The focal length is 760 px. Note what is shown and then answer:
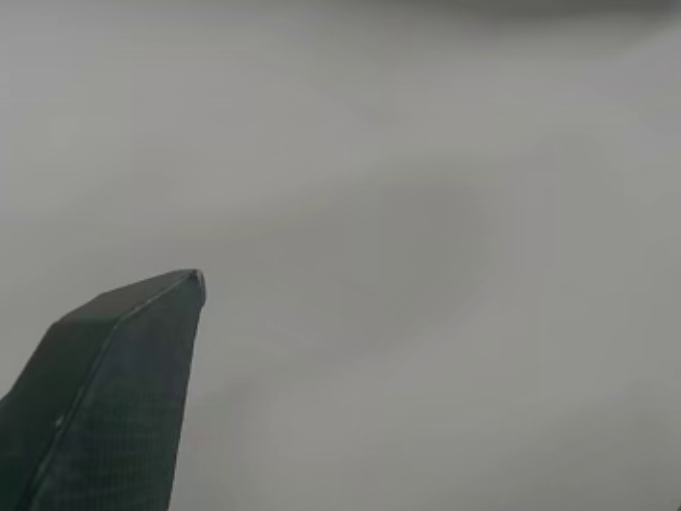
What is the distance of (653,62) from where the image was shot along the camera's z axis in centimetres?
15.7

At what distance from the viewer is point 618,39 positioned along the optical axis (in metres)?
0.16

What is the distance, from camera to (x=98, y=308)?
84 mm

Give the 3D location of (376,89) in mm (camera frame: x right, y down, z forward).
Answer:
(8, -34, 152)

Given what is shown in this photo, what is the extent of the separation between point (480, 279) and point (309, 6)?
0.07 meters

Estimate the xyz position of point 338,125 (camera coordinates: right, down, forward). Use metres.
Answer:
(0.000, -0.026, 0.151)

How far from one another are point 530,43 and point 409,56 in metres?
0.03

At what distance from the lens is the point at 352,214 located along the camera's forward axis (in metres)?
0.15

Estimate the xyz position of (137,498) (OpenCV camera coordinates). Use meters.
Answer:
(-0.020, 0.024, 0.077)

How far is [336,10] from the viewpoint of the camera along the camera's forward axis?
6.04 inches

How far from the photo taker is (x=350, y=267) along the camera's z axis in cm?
14.4

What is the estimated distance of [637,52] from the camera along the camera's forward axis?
0.516ft

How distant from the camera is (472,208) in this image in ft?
0.49

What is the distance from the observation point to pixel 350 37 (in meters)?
0.15

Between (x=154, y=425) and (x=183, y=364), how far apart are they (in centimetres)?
1.4
